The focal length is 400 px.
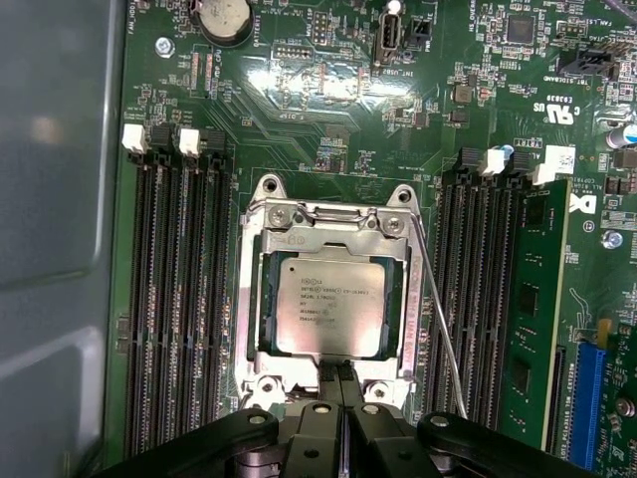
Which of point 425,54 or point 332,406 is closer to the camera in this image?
point 332,406

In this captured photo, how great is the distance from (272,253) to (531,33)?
14.5cm

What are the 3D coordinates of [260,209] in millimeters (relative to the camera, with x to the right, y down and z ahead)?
(-23, -15, 163)

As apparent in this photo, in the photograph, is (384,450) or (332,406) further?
(332,406)

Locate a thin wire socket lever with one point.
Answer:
(438, 308)

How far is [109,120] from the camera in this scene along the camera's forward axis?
6.15 inches

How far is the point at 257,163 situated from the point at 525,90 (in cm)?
11.9

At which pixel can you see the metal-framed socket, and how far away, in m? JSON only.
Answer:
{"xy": [261, 300], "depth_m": 0.164}

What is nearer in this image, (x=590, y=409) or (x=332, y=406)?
(x=332, y=406)

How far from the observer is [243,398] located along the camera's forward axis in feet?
0.532

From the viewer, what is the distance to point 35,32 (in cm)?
11.3

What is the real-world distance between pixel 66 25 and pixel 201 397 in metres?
0.145

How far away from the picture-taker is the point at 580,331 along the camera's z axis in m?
0.174

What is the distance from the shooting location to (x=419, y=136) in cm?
16.7

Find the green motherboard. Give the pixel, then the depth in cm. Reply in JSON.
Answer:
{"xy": [328, 129], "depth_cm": 16.5}

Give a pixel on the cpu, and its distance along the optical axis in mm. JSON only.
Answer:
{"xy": [328, 300], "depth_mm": 160}

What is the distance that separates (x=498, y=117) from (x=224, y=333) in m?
0.148

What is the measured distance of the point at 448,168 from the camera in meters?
0.168

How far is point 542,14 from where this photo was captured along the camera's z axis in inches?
6.58

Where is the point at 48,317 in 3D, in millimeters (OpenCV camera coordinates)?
(-88, 23, 128)

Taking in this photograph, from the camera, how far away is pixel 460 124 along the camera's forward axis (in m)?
0.167
